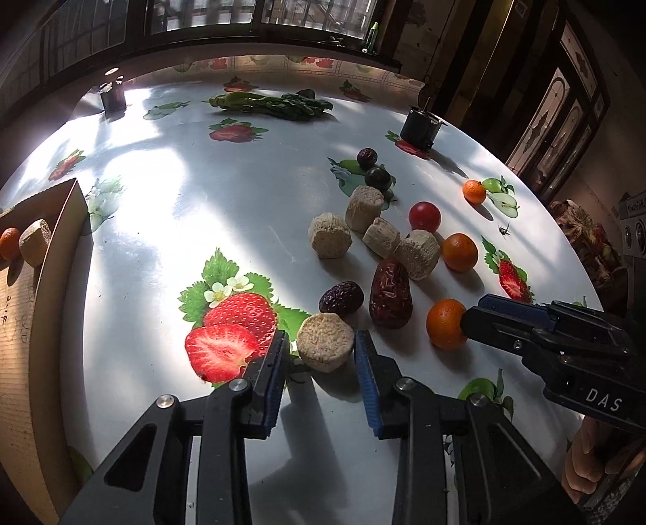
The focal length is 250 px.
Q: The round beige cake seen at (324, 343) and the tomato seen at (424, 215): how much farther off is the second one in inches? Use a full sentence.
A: Along the optical axis, the tomato seen at (424, 215) is offset behind the round beige cake seen at (324, 343) by 3 inches.
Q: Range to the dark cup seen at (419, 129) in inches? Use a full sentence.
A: The dark cup seen at (419, 129) sits 13 inches from the camera.
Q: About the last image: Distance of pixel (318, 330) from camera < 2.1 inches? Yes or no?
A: no
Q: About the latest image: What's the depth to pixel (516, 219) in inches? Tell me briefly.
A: Pixel (516, 219) lies at roughly 12 inches from the camera.
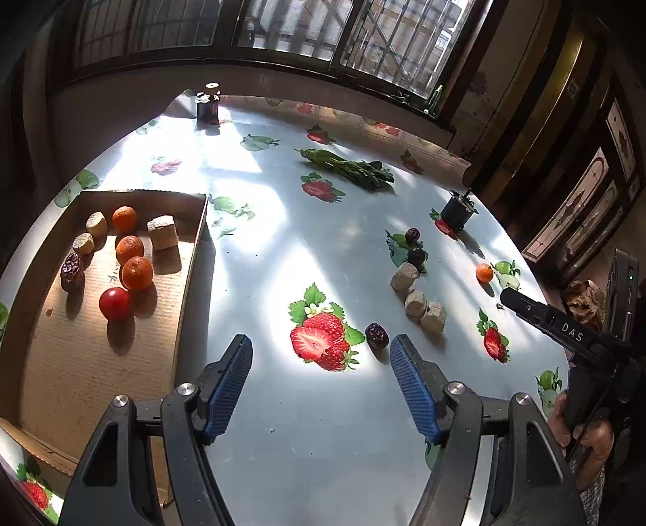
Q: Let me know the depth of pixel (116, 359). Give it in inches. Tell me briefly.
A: Measured from the camera, pixel (116, 359) is 6 inches away.
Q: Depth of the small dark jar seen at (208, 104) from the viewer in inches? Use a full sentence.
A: Along the camera's viewing axis, the small dark jar seen at (208, 104) is 18 inches out.
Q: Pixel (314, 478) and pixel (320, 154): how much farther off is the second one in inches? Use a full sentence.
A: In this image, pixel (320, 154) is behind pixel (314, 478) by roughly 11 inches.
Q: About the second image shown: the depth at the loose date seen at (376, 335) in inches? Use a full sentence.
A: The depth at the loose date seen at (376, 335) is 9 inches.
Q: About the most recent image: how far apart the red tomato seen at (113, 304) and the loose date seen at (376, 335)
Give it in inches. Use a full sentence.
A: As the crow flies, the red tomato seen at (113, 304) to the loose date seen at (376, 335) is 10 inches.
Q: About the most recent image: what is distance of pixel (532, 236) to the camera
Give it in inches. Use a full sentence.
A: As far as I can tell, pixel (532, 236) is 74 inches from the camera.
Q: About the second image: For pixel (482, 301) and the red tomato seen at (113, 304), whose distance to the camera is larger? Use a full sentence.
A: Between pixel (482, 301) and the red tomato seen at (113, 304), the more distant from the lens is pixel (482, 301).
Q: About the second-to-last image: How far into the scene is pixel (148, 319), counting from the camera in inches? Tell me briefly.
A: Along the camera's viewing axis, pixel (148, 319) is 5 inches out.
